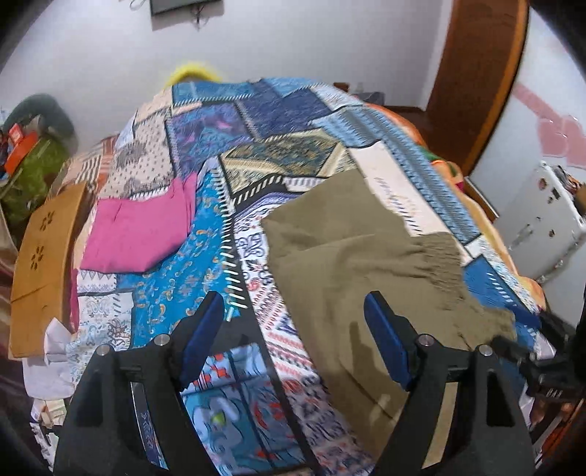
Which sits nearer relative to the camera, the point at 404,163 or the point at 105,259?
the point at 105,259

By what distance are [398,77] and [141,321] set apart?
2.289m

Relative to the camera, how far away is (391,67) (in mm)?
1390

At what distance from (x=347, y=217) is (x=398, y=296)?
0.384 ft

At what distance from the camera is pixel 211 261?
0.237 m

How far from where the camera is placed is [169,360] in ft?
0.201

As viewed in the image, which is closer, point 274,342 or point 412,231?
point 274,342

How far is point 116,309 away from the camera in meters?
0.254

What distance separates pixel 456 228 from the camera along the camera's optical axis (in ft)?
1.067

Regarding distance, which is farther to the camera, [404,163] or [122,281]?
[404,163]

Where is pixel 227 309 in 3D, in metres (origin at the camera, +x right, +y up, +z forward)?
(-0.062, -0.070, 0.197)

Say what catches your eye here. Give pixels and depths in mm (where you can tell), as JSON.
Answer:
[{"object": "folded pink garment", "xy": [138, 231], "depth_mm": 328}, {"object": "white appliance", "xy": [541, 223]}, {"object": "patchwork bedspread", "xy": [227, 153], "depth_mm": 359}, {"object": "wooden stool", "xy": [44, 264]}, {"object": "wooden door", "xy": [473, 73]}, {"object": "olive-green pants", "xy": [352, 264], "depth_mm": 190}]

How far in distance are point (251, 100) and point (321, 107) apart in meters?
0.212

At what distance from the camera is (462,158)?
4.982ft

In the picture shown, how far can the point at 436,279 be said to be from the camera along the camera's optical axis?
6.95 inches

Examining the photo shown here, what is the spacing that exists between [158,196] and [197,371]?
43.8 cm

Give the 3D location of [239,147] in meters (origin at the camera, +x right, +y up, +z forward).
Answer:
(-0.097, 0.157, 0.368)

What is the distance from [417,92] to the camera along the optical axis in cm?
168.2
